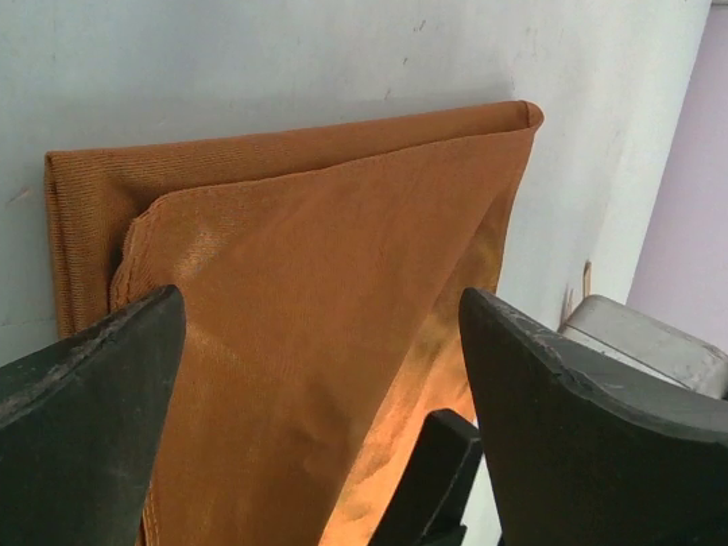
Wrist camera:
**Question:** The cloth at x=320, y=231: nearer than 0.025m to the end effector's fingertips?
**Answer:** no

